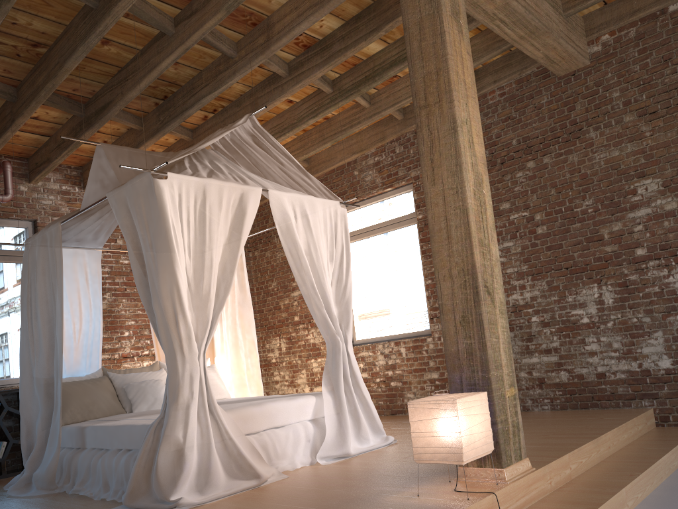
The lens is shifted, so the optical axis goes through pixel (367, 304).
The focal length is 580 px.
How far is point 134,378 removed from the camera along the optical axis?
550 cm

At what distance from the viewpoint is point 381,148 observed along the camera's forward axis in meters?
7.04

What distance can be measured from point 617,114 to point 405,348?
3.27m

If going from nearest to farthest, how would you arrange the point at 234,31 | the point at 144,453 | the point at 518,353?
the point at 144,453 → the point at 234,31 → the point at 518,353

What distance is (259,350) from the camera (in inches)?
337

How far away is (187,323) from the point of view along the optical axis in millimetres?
3705

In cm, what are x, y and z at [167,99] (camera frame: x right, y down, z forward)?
(-196, -201, 570)

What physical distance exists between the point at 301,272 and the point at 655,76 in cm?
349

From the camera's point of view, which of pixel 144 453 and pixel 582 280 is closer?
pixel 144 453

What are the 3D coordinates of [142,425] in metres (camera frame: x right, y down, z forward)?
(-1.53, 0.81, 3.97)

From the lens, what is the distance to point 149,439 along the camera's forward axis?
12.0 feet

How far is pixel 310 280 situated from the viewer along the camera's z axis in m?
4.61

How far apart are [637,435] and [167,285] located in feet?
12.4

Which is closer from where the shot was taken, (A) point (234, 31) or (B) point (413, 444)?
(B) point (413, 444)

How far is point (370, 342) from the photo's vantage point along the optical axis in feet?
24.0

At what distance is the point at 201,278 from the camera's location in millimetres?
3900

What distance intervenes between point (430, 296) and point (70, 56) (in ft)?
13.4

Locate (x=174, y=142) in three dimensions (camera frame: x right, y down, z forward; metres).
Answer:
(-2.22, -1.86, 6.68)

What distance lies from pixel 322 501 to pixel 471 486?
0.81 meters

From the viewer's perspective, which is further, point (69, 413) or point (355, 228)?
point (355, 228)

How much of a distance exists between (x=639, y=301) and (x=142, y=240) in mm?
4127

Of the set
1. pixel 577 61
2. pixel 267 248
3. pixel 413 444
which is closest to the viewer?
pixel 413 444

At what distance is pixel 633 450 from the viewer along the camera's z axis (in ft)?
14.0
